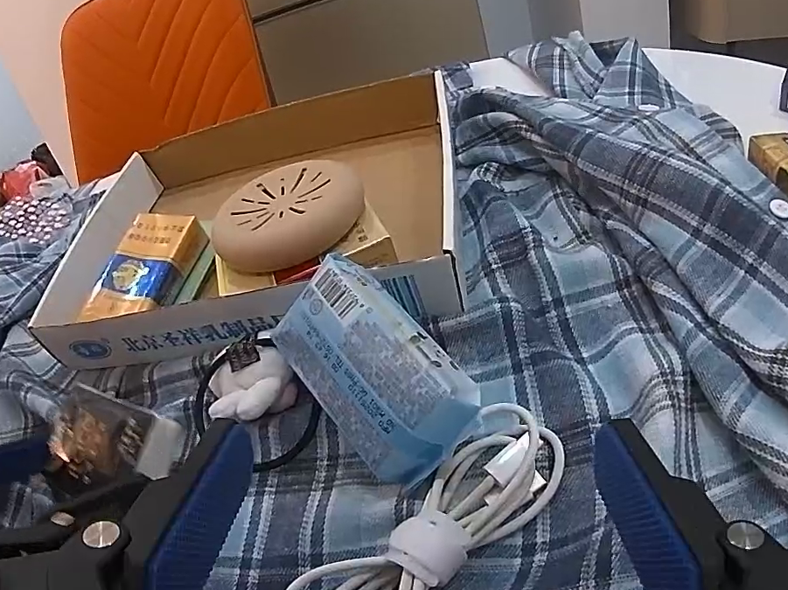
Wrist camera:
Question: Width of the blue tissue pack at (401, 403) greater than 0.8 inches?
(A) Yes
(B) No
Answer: (A) Yes

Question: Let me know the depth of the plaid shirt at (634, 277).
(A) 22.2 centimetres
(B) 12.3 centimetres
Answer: (A) 22.2 centimetres

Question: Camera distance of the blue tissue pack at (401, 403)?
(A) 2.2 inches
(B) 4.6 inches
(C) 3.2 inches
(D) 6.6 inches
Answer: (D) 6.6 inches

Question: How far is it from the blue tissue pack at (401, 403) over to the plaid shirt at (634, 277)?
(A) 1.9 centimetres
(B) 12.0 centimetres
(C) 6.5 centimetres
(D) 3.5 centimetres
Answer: (B) 12.0 centimetres

